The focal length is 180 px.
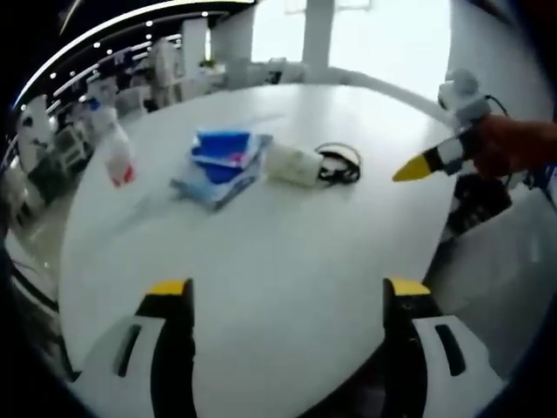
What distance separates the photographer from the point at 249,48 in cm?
326.5

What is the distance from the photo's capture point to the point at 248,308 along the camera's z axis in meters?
0.17

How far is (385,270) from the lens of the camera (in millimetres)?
200

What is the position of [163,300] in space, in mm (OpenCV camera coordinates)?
(-65, 51, 72)

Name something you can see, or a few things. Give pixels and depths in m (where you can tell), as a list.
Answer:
- white paper cup (292, 163): 0.275 m
- round white table (286, 252): 0.216 m
- coiled black cable (338, 163)

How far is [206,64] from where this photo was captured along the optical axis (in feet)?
7.73

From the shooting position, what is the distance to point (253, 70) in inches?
78.99

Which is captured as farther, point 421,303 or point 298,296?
point 298,296

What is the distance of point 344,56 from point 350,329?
300.2cm

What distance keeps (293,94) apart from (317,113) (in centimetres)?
36.8

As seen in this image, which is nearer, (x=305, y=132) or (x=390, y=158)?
(x=390, y=158)

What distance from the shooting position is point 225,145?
1.035ft

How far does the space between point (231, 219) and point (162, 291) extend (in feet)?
0.56

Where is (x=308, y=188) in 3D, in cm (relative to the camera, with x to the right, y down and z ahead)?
(3.7, -2.8, 30.3)

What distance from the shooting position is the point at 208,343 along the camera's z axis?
13.2cm

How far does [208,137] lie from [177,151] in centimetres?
13.5

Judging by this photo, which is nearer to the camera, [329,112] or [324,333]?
[324,333]

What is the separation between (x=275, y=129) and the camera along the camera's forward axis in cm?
47.7
